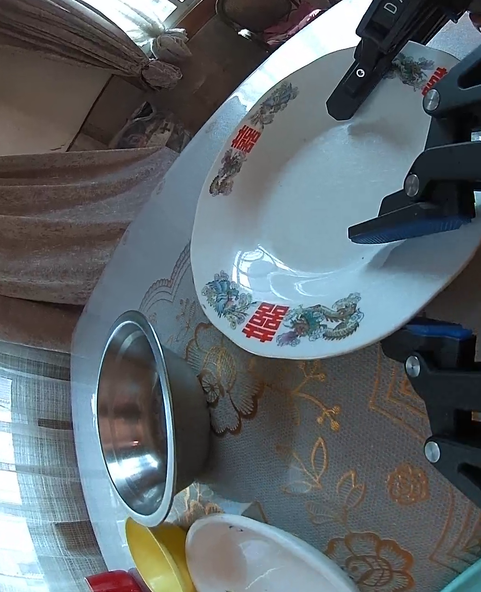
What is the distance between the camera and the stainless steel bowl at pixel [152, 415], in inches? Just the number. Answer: 10.0
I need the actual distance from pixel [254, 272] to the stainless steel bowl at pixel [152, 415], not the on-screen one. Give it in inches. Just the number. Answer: 7.1
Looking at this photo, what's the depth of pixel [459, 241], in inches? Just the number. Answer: 2.8
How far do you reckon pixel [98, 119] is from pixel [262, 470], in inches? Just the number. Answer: 88.5
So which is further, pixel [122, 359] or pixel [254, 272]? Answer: pixel [122, 359]
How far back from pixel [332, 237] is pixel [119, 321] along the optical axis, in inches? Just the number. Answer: 3.5
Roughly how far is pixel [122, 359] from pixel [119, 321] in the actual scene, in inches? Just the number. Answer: 1.4
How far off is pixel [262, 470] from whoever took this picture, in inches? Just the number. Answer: 6.3
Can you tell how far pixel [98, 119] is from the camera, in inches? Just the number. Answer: 62.8
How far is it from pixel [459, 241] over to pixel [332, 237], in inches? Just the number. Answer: 3.4
